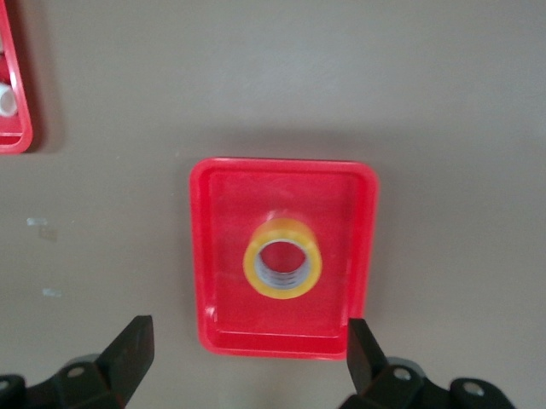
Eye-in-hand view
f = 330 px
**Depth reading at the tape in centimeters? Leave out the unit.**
53.0

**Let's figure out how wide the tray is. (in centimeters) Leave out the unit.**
27.0

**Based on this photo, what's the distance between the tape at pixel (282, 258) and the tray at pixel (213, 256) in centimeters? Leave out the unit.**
11.1

